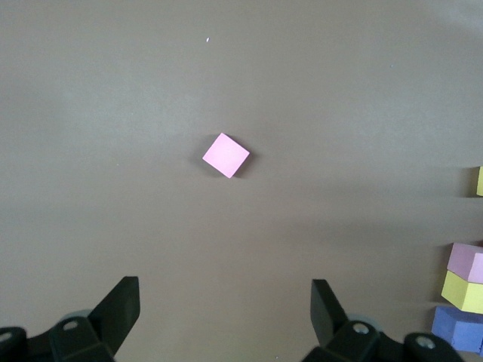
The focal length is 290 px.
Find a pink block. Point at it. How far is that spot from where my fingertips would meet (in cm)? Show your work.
Where the fingertips would meet: pixel (225, 294), depth ~ 16.4 cm
Pink block: pixel (225, 154), depth ~ 53.4 cm
Ahead = object depth - fingertip depth = 53.4 - 16.4 = 37.0 cm
Right of the fingertips ~ -2.3 cm
Down from the fingertips ~ -11.6 cm
Distance = sqrt(ahead**2 + right**2 + down**2) = sqrt(37.0**2 + (-2.3)**2 + (-11.6)**2) = 38.8 cm
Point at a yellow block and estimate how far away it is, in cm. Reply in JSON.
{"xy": [465, 294], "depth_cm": 57.2}
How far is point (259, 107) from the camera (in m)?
0.580
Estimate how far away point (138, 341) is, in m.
0.652
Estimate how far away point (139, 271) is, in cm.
63.0
